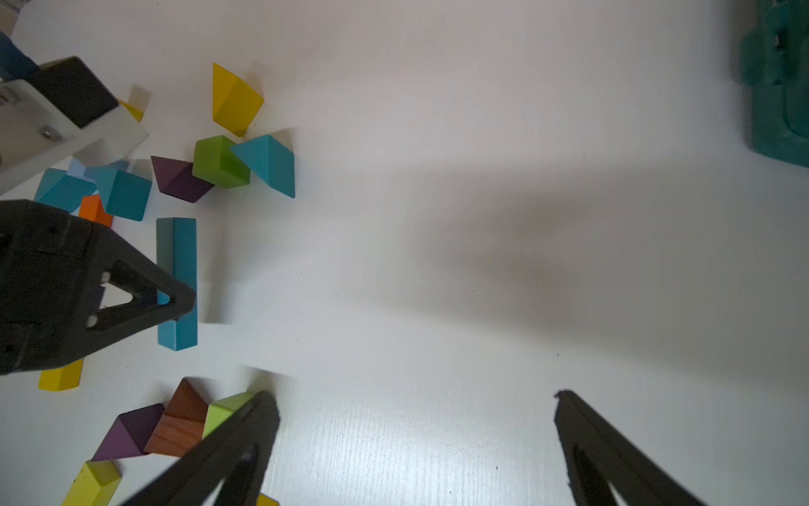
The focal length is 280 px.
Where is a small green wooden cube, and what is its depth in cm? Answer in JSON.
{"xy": [220, 167], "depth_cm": 23.0}
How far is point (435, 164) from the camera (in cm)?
20.9
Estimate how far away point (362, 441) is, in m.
0.189
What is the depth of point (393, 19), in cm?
24.5
